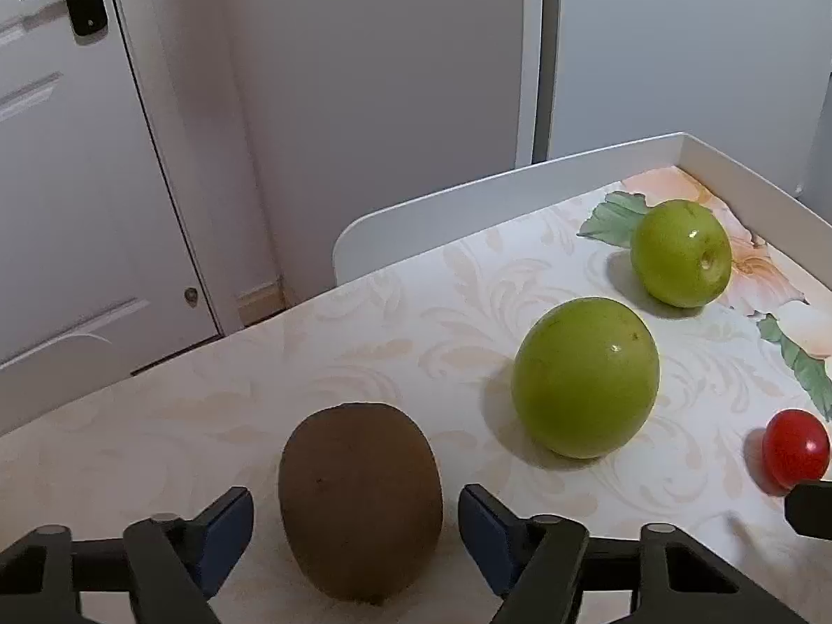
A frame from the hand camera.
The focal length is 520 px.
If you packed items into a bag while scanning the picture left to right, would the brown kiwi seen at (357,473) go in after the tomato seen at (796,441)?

No

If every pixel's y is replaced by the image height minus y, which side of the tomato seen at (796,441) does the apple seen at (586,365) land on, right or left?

Left

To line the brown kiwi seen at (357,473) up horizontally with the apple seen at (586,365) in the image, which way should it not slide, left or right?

Left

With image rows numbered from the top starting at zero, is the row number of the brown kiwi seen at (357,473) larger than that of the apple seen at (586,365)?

Yes

